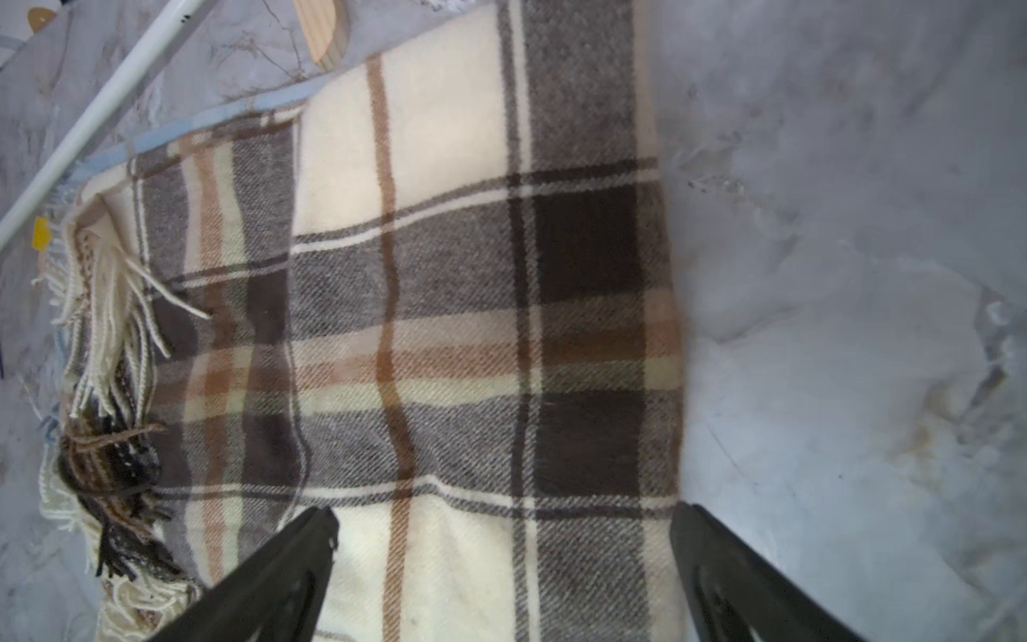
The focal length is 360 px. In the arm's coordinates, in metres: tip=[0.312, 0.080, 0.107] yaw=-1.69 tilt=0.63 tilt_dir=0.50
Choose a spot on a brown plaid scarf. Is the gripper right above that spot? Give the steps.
Brown plaid scarf: at (412, 235)
Going straight down, the gripper lands at: (568, 449)
Gap right in the picture ≈ -0.071 m
Gap up in the picture ≈ 0.090 m
Picture right, in the arm's axes = (cos(yaw), sin(yaw)) = (cos(-1.69), sin(-1.69)) = (-0.119, -0.993)
Picture up, in the arm's axes = (-sin(yaw), cos(yaw)) = (0.993, -0.119)
Move = gap right × picture right + gap up × picture up = -0.071 × (-0.119, -0.993) + 0.090 × (0.993, -0.119) = (0.098, 0.060) m
Target = tip + move = (0.312, 0.080) + (0.098, 0.060) = (0.410, 0.140) m
Length of the move = √(0.098² + 0.060²) = 0.115 m
Lined up (within 0.02 m)? 0.115 ≥ 0.02, so no
